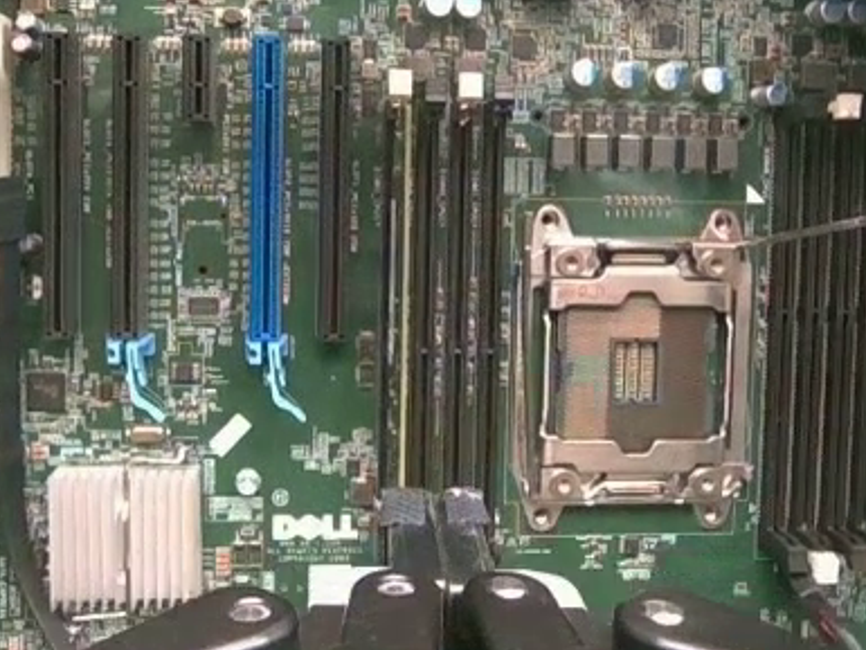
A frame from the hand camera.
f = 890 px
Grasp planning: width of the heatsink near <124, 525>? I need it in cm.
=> approximately 4.4 cm
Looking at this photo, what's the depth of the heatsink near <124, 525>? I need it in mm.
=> approximately 265 mm
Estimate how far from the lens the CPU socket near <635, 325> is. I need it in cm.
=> approximately 27.7 cm
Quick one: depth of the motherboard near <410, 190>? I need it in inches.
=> approximately 10.6 in
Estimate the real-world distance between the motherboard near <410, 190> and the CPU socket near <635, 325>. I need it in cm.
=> approximately 8.3 cm
